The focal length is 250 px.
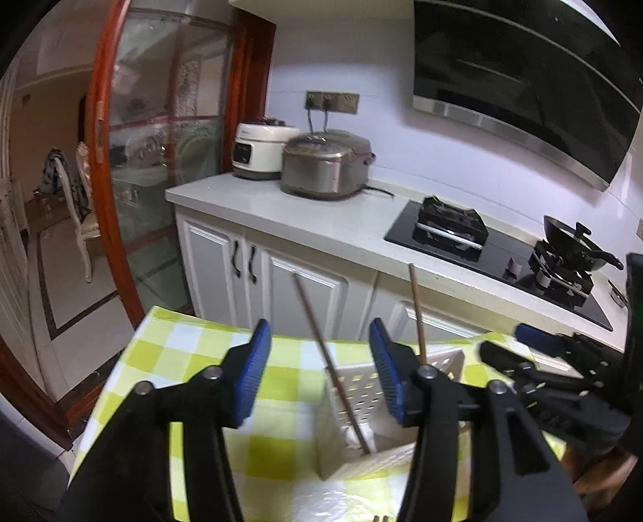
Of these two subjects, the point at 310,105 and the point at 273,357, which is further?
the point at 310,105

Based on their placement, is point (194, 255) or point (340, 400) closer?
point (340, 400)

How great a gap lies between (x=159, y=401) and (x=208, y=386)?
0.066 feet

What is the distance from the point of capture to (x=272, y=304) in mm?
764

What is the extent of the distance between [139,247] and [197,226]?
37.6cm

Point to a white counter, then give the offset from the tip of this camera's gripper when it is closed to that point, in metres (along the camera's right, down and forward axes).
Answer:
(322, 217), offset (0.004, -0.158, 0.506)

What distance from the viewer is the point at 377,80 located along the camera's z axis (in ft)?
2.631

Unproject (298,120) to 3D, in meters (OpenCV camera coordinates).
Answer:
(-0.104, -0.684, 1.034)

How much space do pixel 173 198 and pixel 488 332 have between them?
1.040 metres

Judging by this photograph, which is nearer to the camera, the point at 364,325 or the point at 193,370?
the point at 193,370

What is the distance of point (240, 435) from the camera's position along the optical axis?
24.2cm

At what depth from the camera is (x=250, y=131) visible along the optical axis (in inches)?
31.91

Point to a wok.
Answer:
[575,241]

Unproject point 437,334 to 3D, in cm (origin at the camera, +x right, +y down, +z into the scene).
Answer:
(28.3, 16.9, 53.5)

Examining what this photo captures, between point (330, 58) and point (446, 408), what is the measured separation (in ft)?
4.053

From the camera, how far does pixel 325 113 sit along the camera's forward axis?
3.173 ft

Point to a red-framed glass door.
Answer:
[161, 160]

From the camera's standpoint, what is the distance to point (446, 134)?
786 mm

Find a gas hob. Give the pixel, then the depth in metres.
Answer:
[450,225], 0.615 metres

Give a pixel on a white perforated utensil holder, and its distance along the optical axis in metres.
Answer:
(354, 386), 0.207 metres

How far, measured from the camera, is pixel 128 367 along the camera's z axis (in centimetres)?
27.7

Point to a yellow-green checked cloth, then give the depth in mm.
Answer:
(185,349), 337 mm

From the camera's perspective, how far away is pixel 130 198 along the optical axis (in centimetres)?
74.4
